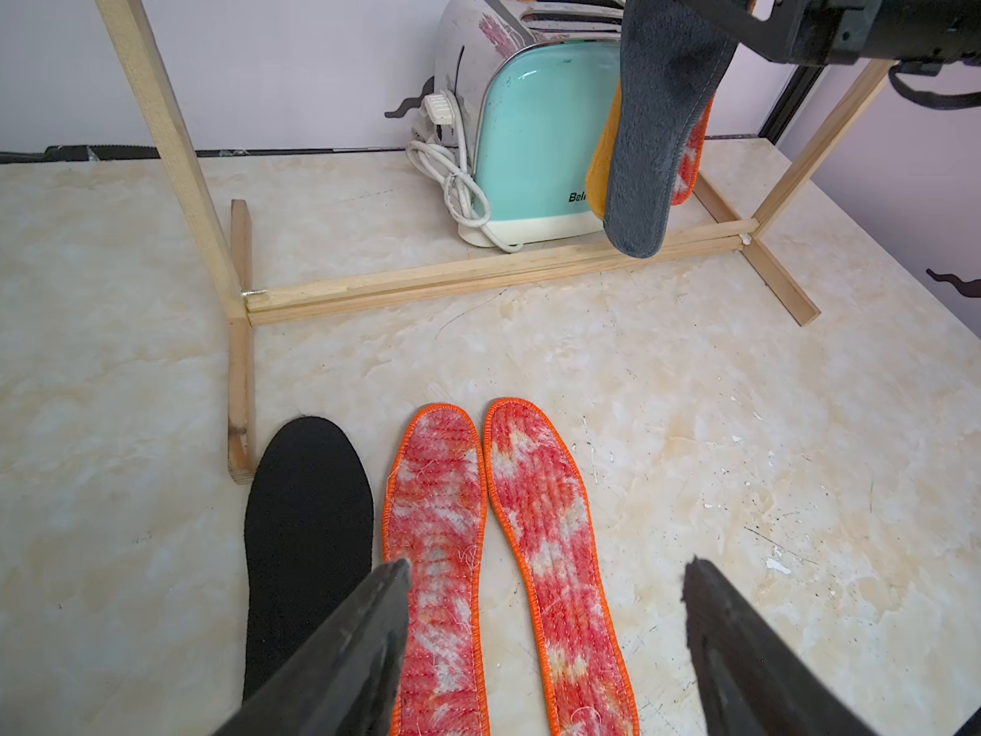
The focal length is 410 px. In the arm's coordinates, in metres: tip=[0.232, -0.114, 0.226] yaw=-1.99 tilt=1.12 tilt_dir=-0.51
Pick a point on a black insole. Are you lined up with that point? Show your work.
Black insole: at (309, 529)
Where the gripper would land if lowered vertically: (480, 648)
Error right in the picture: about -0.121 m
Error up in the picture: about 0.061 m
Picture right, in the arm's axes = (cos(yaw), sin(yaw)) = (cos(-1.99), sin(-1.99)) = (-0.407, -0.913)
Picture up, in the arm's axes = (-sin(yaw), cos(yaw)) = (0.913, -0.407)
Move = error right * picture right + error up * picture up = -0.121 * (-0.407, -0.913) + 0.061 * (0.913, -0.407) = (0.105, 0.086) m
Goal = tip + move = (0.232, -0.114) + (0.105, 0.086) = (0.337, -0.028) m
Distance to move = sqrt(0.105^2 + 0.086^2) = 0.136 m
Lined up (within 0.02 m)? 0.136 >= 0.02, so no
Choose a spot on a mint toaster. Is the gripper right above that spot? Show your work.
Mint toaster: at (538, 127)
Where the gripper would land if lowered vertically: (480, 648)
Error right in the picture: about 0.014 m
Error up in the picture: about 0.367 m
Picture right, in the arm's axes = (cos(yaw), sin(yaw)) = (cos(-1.99), sin(-1.99)) = (-0.407, -0.913)
Picture up, in the arm's axes = (-sin(yaw), cos(yaw)) = (0.913, -0.407)
Move = error right * picture right + error up * picture up = 0.014 * (-0.407, -0.913) + 0.367 * (0.913, -0.407) = (0.329, -0.162) m
Goal = tip + move = (0.232, -0.114) + (0.329, -0.162) = (0.561, -0.276) m
Distance to move = sqrt(0.329^2 + (-0.162)^2) = 0.367 m
Lined up (within 0.02 m)? 0.367 >= 0.02, so no
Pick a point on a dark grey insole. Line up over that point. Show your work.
Dark grey insole: at (652, 146)
Where the gripper would land if lowered vertically: (480, 648)
Error right in the picture: about 0.096 m
Error up in the picture: about 0.290 m
Picture right, in the arm's axes = (cos(yaw), sin(yaw)) = (cos(-1.99), sin(-1.99)) = (-0.407, -0.913)
Picture up, in the arm's axes = (-sin(yaw), cos(yaw)) = (0.913, -0.407)
Move = error right * picture right + error up * picture up = 0.096 * (-0.407, -0.913) + 0.290 * (0.913, -0.407) = (0.226, -0.206) m
Goal = tip + move = (0.232, -0.114) + (0.226, -0.206) = (0.458, -0.320) m
Distance to move = sqrt(0.226^2 + (-0.206)^2) = 0.306 m
Lined up already (within 0.02 m)? 0.306 >= 0.02, so no
